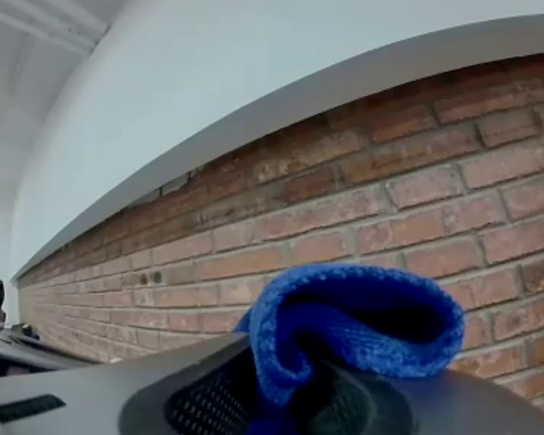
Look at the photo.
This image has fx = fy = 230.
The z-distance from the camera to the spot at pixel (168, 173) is 20in.
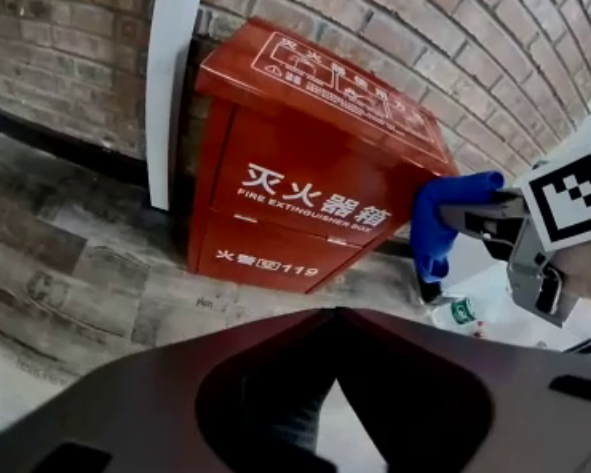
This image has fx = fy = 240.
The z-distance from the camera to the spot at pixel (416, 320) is 32in.
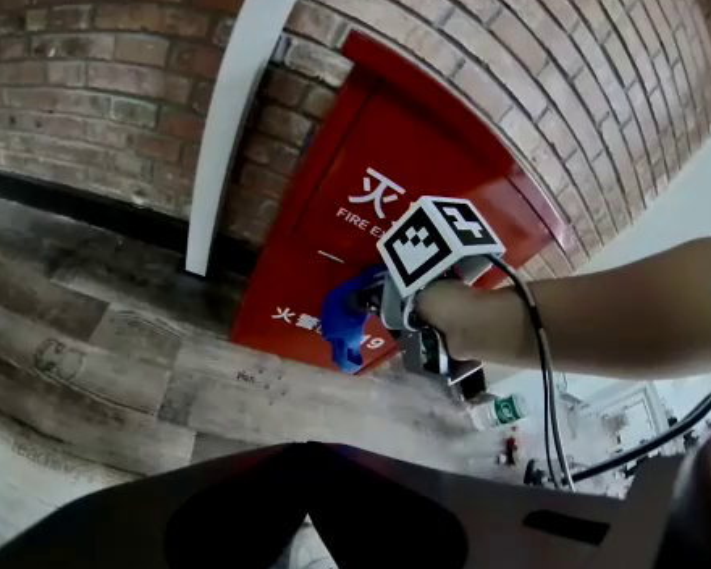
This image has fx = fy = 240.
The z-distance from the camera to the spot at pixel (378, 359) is 21in.
